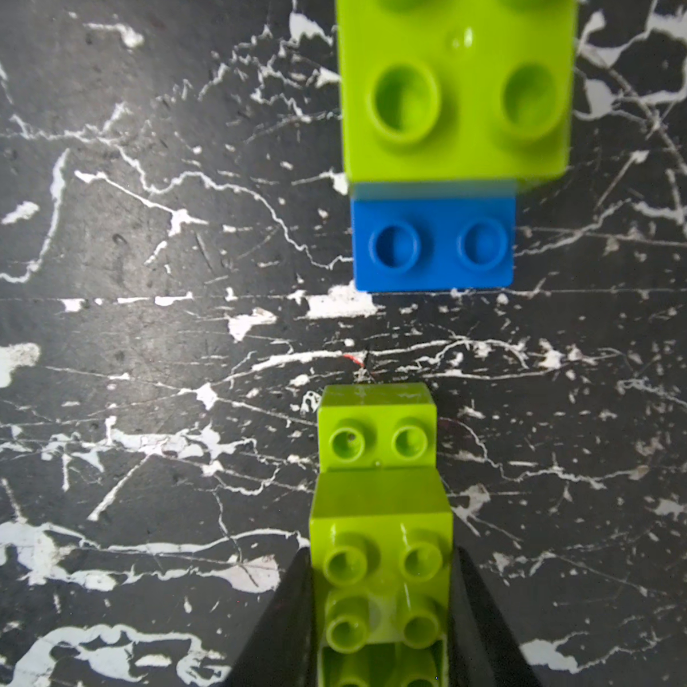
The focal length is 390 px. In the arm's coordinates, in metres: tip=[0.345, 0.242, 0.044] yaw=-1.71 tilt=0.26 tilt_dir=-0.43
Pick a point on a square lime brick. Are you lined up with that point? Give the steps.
Square lime brick: at (376, 421)
Going straight down, the gripper lands at: (388, 567)
Error right in the image ≈ -0.002 m
Error up in the image ≈ 0.032 m
Image right, in the arm's axes = (cos(yaw), sin(yaw)) = (cos(-1.71), sin(-1.71)) = (-0.139, -0.990)
Image up, in the arm's axes = (-sin(yaw), cos(yaw)) = (0.990, -0.139)
Move = error right × image right + error up × image up = -0.002 × (-0.139, -0.990) + 0.032 × (0.990, -0.139) = (0.032, -0.002) m
Goal = tip + move = (0.345, 0.242) + (0.032, -0.002) = (0.377, 0.240) m
Distance to move = √(0.032² + (-0.002)²) = 0.032 m
Lined up (within 0.02 m)? 0.032 ≥ 0.02, so no
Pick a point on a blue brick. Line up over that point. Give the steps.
Blue brick: at (429, 244)
Going straight down, the gripper lands at: (388, 567)
Error right in the image ≈ 0.007 m
Error up in the image ≈ 0.072 m
Image right, in the arm's axes = (cos(yaw), sin(yaw)) = (cos(-1.71), sin(-1.71)) = (-0.139, -0.990)
Image up, in the arm's axes = (-sin(yaw), cos(yaw)) = (0.990, -0.139)
Move = error right × image right + error up × image up = 0.007 × (-0.139, -0.990) + 0.072 × (0.990, -0.139) = (0.070, -0.017) m
Goal = tip + move = (0.345, 0.242) + (0.070, -0.017) = (0.415, 0.225) m
Distance to move = √(0.070² + (-0.017)²) = 0.072 m
Already lined up (within 0.02 m)? 0.072 ≥ 0.02, so no
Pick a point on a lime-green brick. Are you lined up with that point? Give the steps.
Lime-green brick: at (456, 72)
Going straight down, the gripper lands at: (388, 567)
Error right in the image ≈ 0.006 m
Error up in the image ≈ 0.092 m
Image right, in the arm's axes = (cos(yaw), sin(yaw)) = (cos(-1.71), sin(-1.71)) = (-0.139, -0.990)
Image up, in the arm's axes = (-sin(yaw), cos(yaw)) = (0.990, -0.139)
Move = error right × image right + error up × image up = 0.006 × (-0.139, -0.990) + 0.092 × (0.990, -0.139) = (0.090, -0.019) m
Goal = tip + move = (0.345, 0.242) + (0.090, -0.019) = (0.435, 0.223) m
Distance to move = √(0.090² + (-0.019)²) = 0.092 m
Lined up (within 0.02 m)? 0.092 ≥ 0.02, so no
